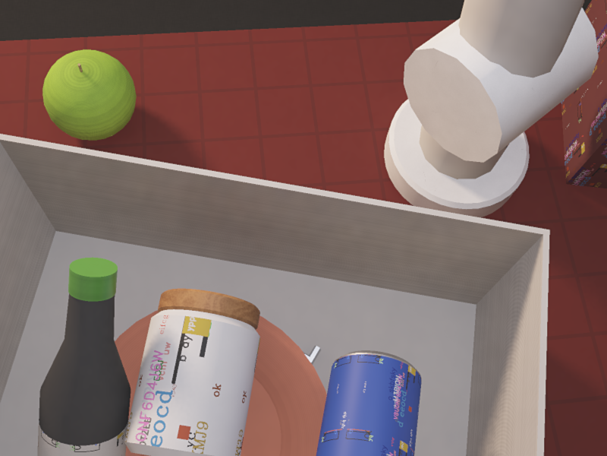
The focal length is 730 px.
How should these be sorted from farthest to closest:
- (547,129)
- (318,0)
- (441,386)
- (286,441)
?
1. (318,0)
2. (547,129)
3. (441,386)
4. (286,441)

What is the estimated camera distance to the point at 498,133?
545mm

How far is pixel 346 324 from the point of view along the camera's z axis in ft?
2.14

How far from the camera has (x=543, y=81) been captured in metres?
0.55

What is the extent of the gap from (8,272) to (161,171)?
6.36 inches

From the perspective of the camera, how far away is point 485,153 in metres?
0.57

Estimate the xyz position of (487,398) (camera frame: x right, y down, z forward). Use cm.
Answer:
(14.7, 13.6, 58.1)

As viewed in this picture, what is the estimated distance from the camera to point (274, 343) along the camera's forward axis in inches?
21.75

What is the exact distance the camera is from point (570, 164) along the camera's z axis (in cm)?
72.2

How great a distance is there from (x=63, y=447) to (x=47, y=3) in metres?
1.63

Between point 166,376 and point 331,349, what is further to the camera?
point 331,349

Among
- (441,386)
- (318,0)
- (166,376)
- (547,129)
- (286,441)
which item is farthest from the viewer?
(318,0)

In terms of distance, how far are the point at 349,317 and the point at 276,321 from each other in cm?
6.6

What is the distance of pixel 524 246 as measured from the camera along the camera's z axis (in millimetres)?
539

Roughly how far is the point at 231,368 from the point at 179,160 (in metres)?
0.28

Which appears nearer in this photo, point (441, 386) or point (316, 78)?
point (441, 386)

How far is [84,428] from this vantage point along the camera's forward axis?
1.566 feet

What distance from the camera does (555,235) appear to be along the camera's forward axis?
0.70 m

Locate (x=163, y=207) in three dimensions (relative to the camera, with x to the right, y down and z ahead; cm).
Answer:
(-11.1, -1.6, 58.0)

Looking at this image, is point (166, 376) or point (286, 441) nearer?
point (166, 376)

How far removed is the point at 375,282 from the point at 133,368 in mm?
223

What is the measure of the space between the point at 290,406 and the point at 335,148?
280mm

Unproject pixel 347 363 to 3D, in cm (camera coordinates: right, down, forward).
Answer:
(3.1, 9.5, 51.3)
